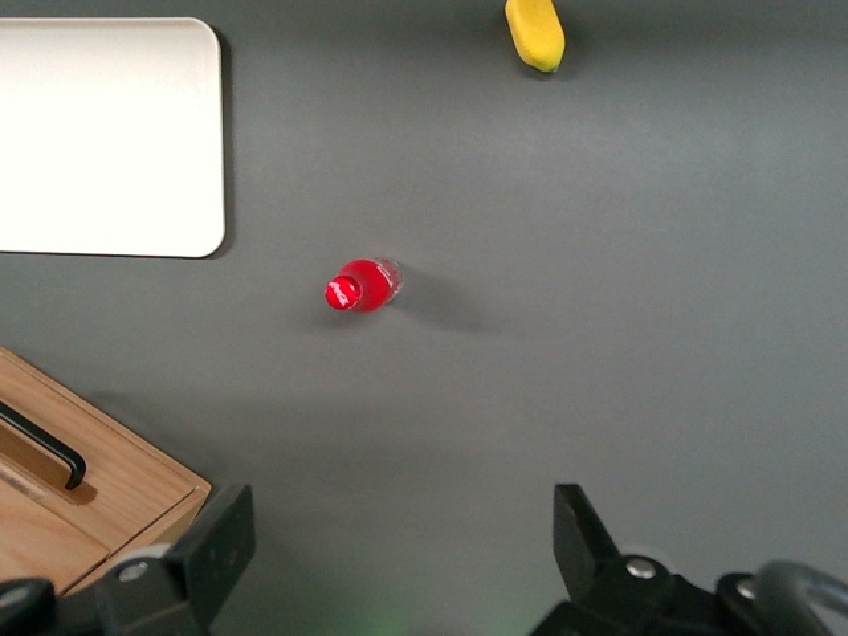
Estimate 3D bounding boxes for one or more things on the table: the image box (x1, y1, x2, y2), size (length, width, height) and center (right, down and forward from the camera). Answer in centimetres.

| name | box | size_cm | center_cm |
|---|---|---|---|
| red soda bottle | [325, 258, 403, 313] | [4.5, 4.2, 19.1] | [-5.1, -3.6, 51.4] |

